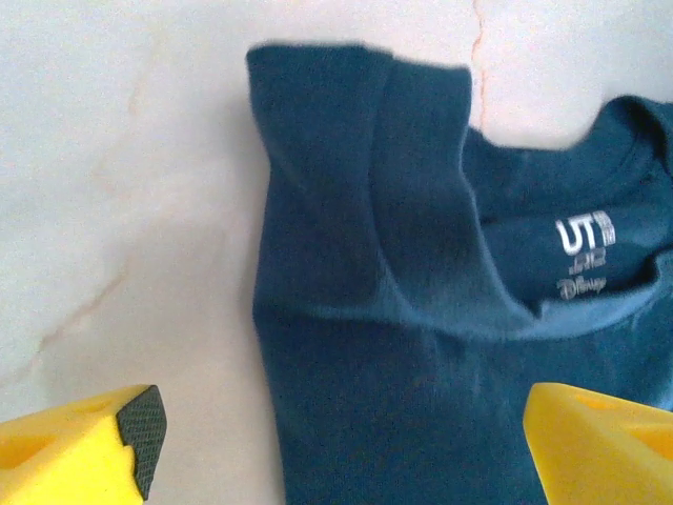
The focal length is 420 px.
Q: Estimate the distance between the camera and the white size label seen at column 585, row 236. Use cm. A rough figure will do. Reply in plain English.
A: The depth is 14 centimeters.
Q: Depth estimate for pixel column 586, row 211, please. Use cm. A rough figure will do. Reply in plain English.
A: It's roughly 15 centimeters from the lens.
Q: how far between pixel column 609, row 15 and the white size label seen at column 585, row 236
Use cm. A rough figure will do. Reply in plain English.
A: About 12 centimeters apart.
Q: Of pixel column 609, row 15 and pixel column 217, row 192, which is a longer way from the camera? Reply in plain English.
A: That would be pixel column 609, row 15.
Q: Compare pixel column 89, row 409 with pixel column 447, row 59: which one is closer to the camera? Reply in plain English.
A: That's pixel column 89, row 409.
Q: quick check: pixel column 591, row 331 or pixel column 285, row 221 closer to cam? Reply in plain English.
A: Pixel column 285, row 221 is nearer the lens.
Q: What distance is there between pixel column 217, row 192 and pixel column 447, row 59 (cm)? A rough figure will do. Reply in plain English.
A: Estimated: 10 centimeters.
